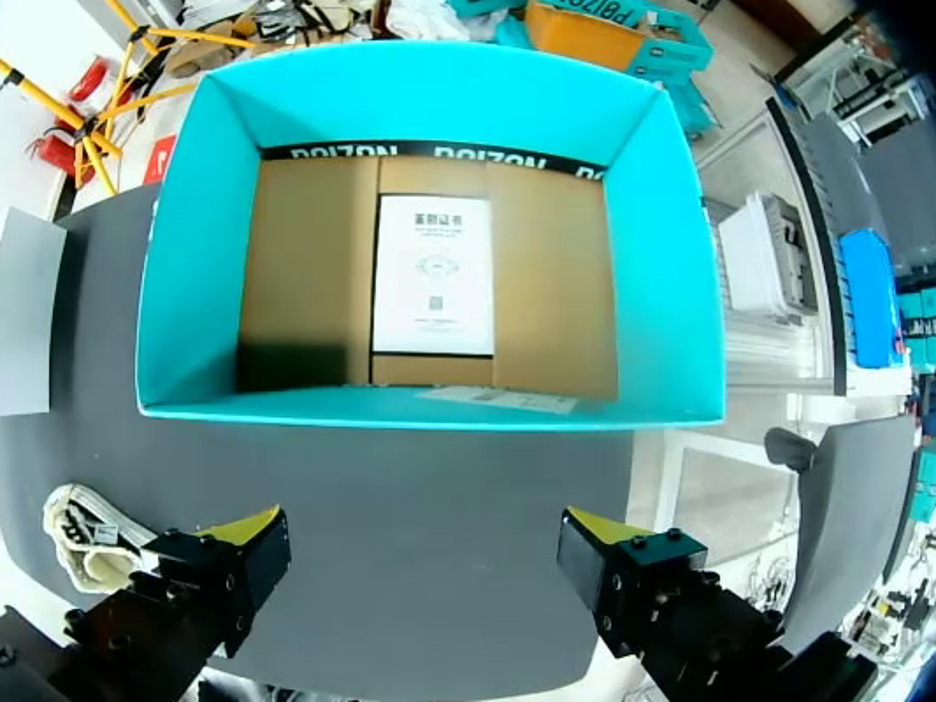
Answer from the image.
How wide does the hand have to open to take the white card at x=434, y=308 (centimeters)?
11.3 cm
Checking: how far is the white card at x=434, y=308 from the teal box at x=252, y=114 (centimeters)?
27.3 cm
What's the z-distance of the teal box at x=252, y=114 from the camera (centimeters)?
25.5 cm
